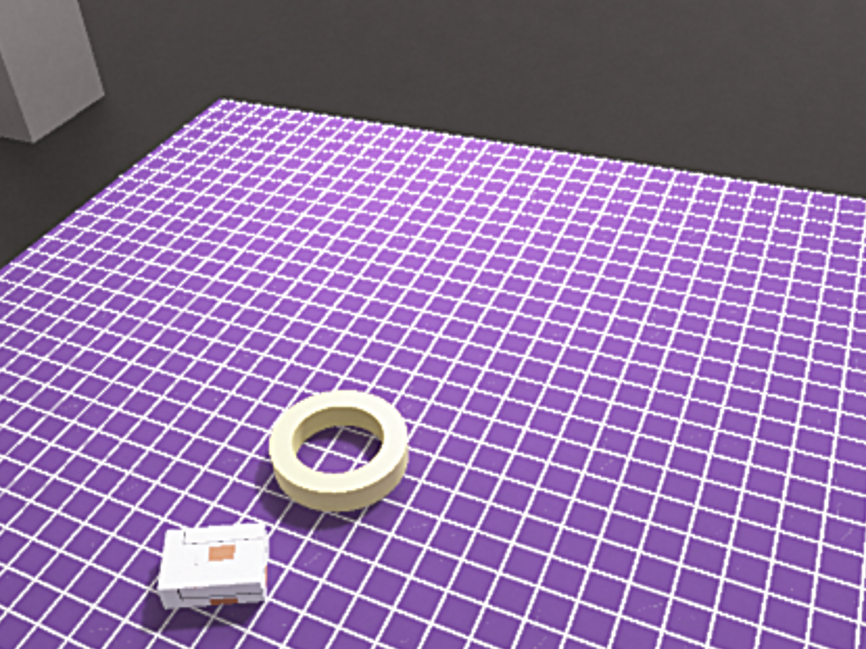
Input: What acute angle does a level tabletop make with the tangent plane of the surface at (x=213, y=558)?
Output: 0°
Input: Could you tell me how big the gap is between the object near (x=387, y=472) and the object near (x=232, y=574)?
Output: 4.2 cm
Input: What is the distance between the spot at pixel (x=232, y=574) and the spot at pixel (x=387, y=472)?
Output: 14.1 cm
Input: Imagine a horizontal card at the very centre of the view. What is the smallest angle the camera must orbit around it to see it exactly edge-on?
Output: 39°
